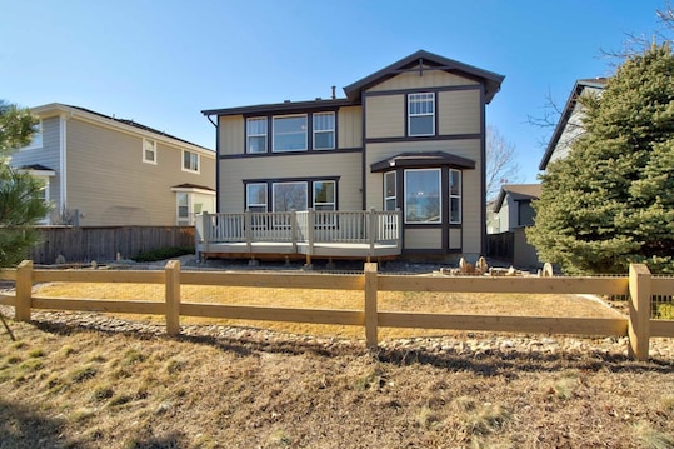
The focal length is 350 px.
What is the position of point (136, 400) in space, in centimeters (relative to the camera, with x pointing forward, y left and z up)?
(328, 185, -164)

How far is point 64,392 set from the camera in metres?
3.54

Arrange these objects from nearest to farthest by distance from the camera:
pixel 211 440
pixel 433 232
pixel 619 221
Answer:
pixel 211 440, pixel 619 221, pixel 433 232

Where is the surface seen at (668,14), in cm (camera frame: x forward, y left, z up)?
(971, -939, 594)

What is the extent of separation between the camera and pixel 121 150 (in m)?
17.9

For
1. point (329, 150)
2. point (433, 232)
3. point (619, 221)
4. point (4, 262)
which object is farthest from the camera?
point (329, 150)

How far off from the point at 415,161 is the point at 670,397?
9.34 meters

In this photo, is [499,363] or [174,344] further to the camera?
[174,344]

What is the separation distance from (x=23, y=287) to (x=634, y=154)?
1011cm

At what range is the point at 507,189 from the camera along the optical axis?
20.9m

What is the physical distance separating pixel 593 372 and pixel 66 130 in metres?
19.4

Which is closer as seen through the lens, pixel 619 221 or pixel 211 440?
pixel 211 440

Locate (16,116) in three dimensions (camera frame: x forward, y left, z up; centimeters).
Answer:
(352, 303, 102)

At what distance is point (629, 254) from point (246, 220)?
30.4 ft

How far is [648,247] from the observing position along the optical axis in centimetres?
574

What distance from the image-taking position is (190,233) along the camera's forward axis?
17732 millimetres

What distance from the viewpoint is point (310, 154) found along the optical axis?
14.2 metres

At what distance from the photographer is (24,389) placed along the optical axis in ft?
12.1

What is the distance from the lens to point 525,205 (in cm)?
1911

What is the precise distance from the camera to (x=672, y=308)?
452 cm

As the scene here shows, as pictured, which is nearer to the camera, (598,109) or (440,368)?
(440,368)

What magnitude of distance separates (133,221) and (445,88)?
16105 millimetres

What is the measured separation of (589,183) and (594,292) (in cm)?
375
